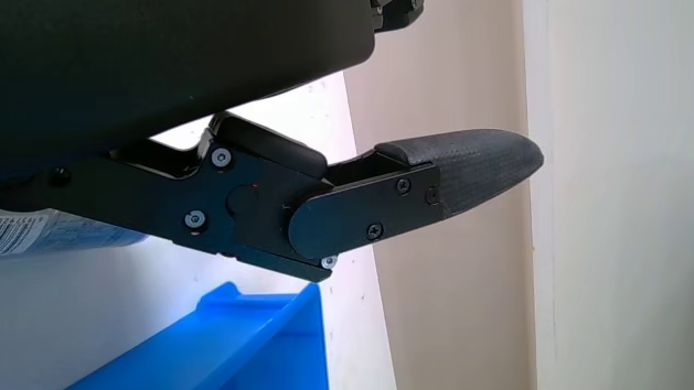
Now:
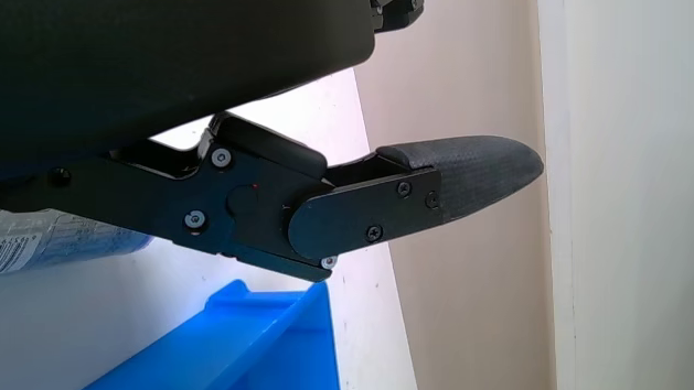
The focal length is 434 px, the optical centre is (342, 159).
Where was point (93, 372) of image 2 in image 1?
[84, 368]
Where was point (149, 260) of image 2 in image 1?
[144, 257]
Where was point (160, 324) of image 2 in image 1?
[152, 322]
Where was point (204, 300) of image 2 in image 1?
[196, 300]
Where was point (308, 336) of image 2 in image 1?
[298, 340]
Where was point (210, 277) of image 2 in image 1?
[202, 278]
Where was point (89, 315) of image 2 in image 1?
[83, 309]
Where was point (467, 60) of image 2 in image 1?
[455, 77]
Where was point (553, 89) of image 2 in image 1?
[537, 108]
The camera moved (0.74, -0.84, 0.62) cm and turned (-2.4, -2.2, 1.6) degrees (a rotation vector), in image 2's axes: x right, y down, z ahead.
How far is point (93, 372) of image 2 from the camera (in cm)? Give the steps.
Match in image 1: (84, 368)
Lens distortion: small
With the camera's turn undone = (84, 368) rotated by (2.4, 2.2, -1.6) degrees = (116, 348)
Disparity in y = 348 - 372 = -24 px
Pixels from centre = 348 - 159 = 189 px
Depth = (focal length × move down - pixels from centre × move ahead) / disparity = (434 × (-0.84) - 189 × 0.62) / (-24) = (-364.56 - 117.18) / (-24) = -481.74 / (-24) = 20.1 cm
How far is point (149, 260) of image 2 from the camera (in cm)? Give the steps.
Match in image 1: (144, 257)
Lens distortion: small
With the camera's turn undone = (144, 257) rotated by (2.4, 2.2, -1.6) degrees = (168, 242)
Disparity in x = 168 - 149 = 19 px
Pixels from centre = 168 - 342 = -174 px
Depth = (focal length × move right - pixels from centre × move ahead) / disparity = (434 × 0.74 - (-174) × 0.62) / 19 = (321.16 - (-107.88)) / 19 = 429.04 / 19 = 22.6 cm
